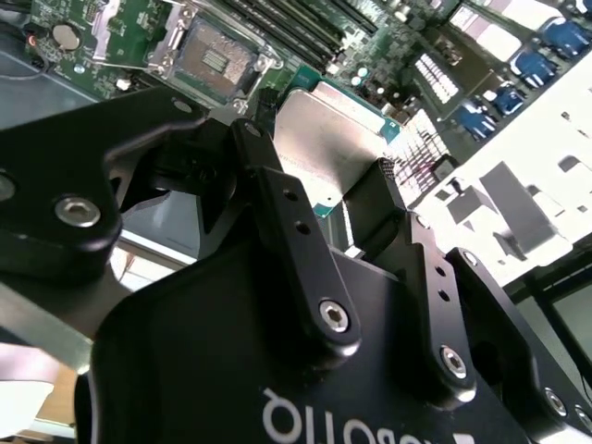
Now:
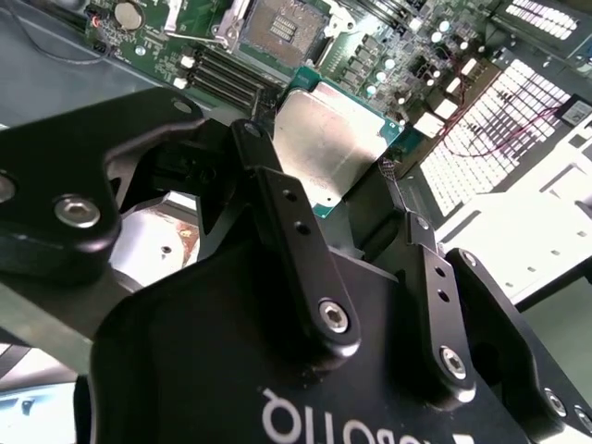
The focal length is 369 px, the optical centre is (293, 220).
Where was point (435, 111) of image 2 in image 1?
hidden
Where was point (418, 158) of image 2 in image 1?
hidden
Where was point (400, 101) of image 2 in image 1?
hidden
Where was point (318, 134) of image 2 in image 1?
moved
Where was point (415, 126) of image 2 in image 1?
hidden
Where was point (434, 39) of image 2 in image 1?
[354, 82]
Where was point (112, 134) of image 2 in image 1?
on the gripper
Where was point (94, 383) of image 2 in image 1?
on the gripper
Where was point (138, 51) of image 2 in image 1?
[77, 69]
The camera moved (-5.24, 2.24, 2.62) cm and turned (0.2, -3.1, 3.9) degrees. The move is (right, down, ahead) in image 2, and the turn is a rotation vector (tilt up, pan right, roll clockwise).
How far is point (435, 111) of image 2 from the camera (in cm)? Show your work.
Same point in image 1: hidden, so can't triangulate
Depth by eye ≈ 31.9 cm
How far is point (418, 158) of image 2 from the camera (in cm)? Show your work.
Same point in image 1: hidden, so can't triangulate
Depth by eye ≈ 35.2 cm
